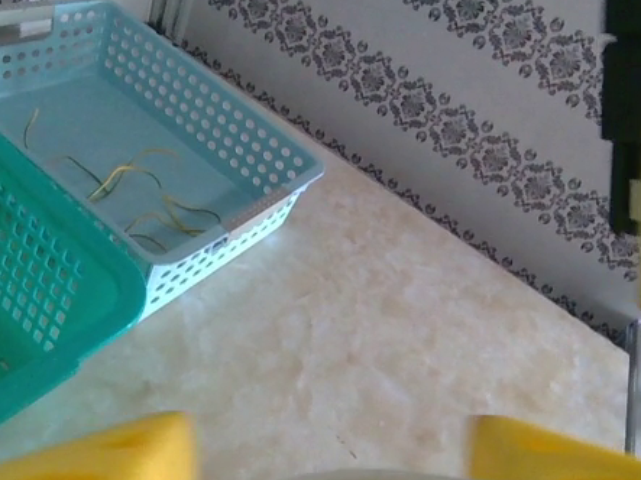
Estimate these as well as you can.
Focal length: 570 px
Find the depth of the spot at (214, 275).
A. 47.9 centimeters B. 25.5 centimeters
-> A. 47.9 centimeters
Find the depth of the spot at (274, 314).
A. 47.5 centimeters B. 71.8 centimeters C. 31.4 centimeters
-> A. 47.5 centimeters
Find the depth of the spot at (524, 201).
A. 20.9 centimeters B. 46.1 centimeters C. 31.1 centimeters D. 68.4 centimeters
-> D. 68.4 centimeters
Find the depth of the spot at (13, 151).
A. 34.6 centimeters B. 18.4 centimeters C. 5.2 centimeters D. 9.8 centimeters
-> A. 34.6 centimeters
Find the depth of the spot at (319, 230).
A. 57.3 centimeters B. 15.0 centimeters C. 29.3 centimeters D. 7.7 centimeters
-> A. 57.3 centimeters
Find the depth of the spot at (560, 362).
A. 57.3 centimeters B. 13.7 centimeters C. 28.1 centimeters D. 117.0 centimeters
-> A. 57.3 centimeters
